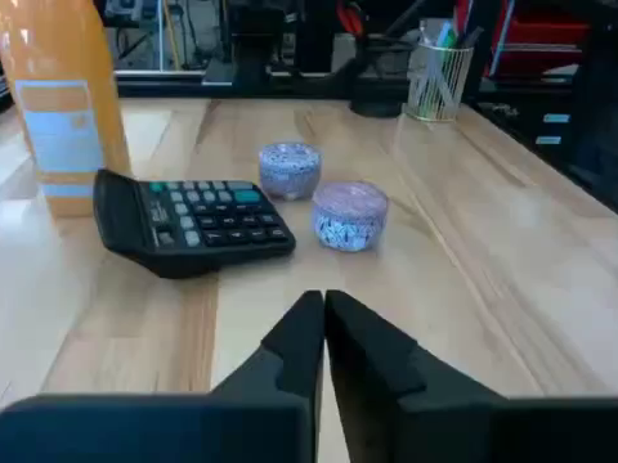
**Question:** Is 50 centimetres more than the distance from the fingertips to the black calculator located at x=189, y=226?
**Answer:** yes

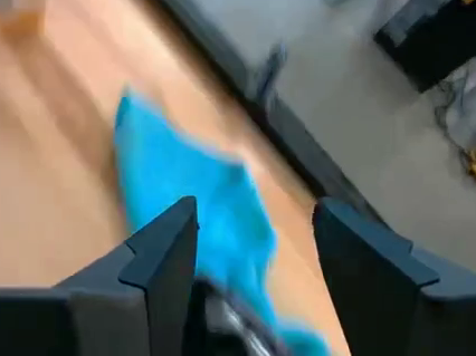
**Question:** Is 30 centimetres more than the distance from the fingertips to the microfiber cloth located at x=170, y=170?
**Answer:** yes

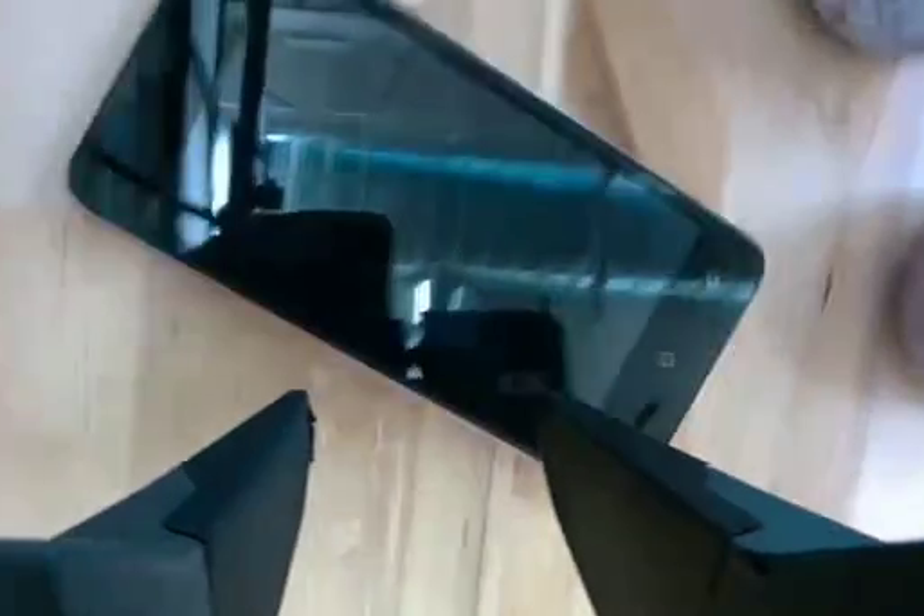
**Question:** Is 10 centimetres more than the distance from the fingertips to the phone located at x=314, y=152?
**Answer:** yes

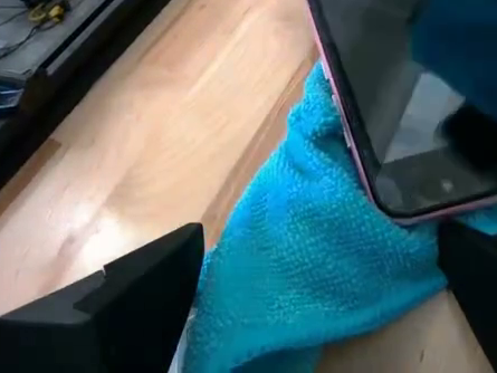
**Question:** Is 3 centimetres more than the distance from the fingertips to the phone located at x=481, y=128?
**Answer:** no

